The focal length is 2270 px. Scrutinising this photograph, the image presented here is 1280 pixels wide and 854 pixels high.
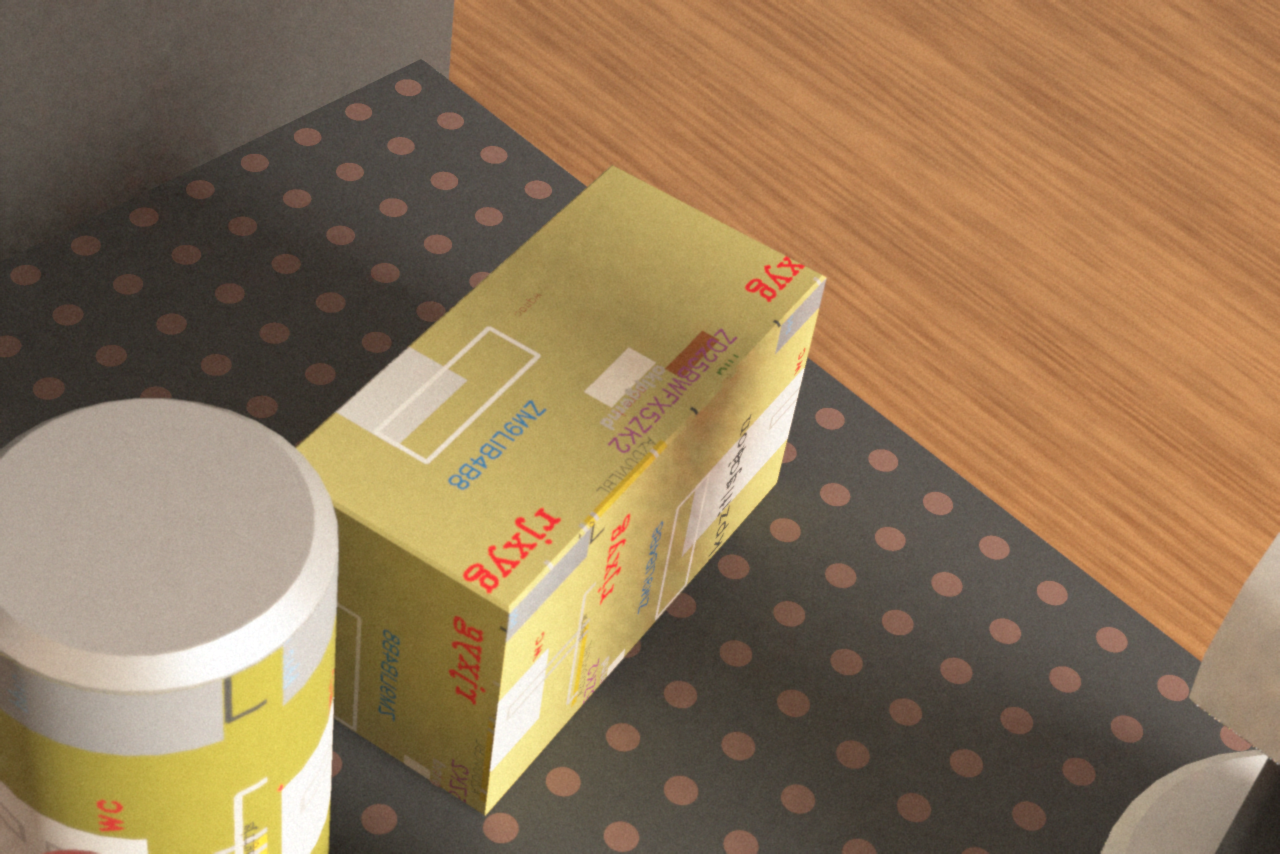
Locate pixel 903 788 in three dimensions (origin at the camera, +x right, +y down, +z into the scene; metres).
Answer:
(0.060, 0.083, 0.519)

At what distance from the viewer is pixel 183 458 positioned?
401 mm

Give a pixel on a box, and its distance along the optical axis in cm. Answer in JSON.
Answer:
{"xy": [553, 474], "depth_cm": 47.4}

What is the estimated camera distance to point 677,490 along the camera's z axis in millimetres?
506

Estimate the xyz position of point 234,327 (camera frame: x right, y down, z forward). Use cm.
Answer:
(-10.6, -2.6, 59.4)

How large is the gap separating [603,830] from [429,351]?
0.369ft

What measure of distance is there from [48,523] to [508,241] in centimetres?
26.0

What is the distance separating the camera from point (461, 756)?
491 mm

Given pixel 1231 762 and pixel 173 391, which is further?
pixel 173 391

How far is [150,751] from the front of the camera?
0.383m

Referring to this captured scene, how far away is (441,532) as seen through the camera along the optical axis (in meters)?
0.459

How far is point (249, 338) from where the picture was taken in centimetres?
59.2

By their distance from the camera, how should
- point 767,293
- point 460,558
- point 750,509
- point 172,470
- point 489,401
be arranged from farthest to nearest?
point 750,509
point 767,293
point 489,401
point 460,558
point 172,470

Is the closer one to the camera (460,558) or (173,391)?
(460,558)

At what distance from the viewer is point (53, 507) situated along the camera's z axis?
1.278 feet

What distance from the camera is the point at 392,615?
0.473 meters

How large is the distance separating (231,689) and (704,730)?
16.9cm

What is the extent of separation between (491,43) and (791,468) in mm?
1325
